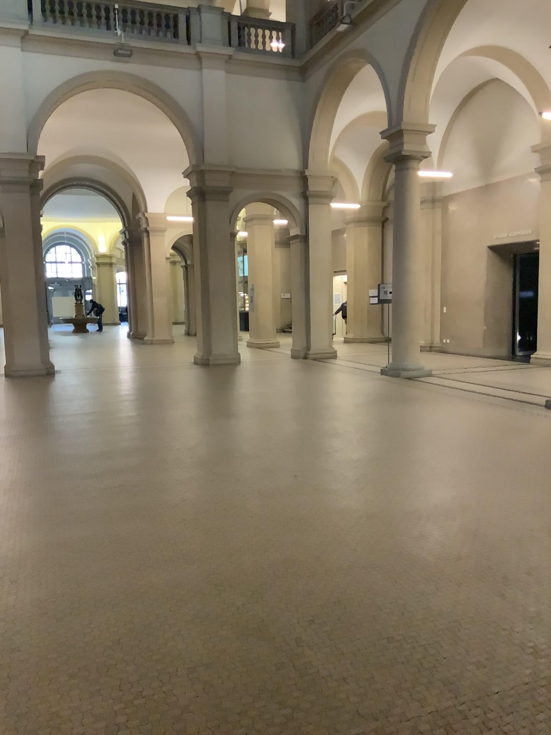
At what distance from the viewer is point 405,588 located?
10.6 feet

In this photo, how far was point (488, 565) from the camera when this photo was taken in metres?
3.48

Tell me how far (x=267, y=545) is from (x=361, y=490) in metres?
1.23

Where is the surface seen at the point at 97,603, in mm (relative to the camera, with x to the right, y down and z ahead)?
(-916, 1261, 3154)

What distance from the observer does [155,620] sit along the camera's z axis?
297 centimetres

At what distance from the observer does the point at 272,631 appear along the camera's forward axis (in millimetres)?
2852

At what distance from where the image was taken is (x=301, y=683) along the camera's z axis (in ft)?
8.11

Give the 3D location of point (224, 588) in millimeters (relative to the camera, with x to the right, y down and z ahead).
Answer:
(-272, 1236, 3285)

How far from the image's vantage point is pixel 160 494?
4.81 m

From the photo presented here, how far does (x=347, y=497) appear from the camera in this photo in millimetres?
4711

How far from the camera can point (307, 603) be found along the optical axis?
3.11 metres

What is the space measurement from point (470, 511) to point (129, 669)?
2672 mm

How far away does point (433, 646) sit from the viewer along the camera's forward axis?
270 centimetres

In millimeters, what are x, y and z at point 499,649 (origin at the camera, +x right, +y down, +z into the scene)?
(989, 1272, 2676)
